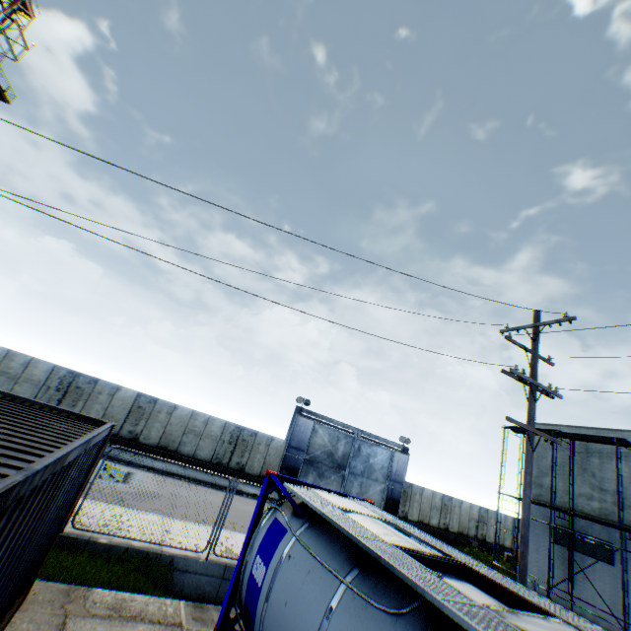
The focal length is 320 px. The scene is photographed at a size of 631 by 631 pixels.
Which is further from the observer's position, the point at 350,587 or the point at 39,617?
the point at 39,617

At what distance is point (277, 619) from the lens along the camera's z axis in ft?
15.1

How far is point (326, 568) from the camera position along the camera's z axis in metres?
4.44

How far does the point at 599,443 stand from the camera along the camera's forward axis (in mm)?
18391

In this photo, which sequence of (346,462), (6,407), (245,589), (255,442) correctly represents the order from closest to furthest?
(6,407) < (245,589) < (255,442) < (346,462)

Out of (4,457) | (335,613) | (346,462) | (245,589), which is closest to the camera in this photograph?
(4,457)

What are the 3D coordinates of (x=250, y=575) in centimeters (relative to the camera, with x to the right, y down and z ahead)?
(-121, 486, 590)

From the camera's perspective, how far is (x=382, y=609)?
348cm

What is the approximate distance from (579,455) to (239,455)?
72.8 ft

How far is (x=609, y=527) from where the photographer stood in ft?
57.0

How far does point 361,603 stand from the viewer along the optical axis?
12.1ft

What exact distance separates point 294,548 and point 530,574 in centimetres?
2234

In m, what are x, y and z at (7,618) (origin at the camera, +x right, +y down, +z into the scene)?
(-4.55, 4.47, 4.66)

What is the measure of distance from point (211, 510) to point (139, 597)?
8.49 m

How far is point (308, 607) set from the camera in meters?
4.21

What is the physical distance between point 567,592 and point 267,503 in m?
17.0

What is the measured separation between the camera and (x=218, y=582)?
29.5ft

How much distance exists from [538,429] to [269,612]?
2149 centimetres

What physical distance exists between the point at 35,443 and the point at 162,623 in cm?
492

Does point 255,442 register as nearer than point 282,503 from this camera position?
No

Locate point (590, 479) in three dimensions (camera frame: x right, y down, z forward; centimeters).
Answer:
(1641, 981, 1886)

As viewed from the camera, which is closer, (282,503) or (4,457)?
(4,457)

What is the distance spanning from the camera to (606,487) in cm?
1806
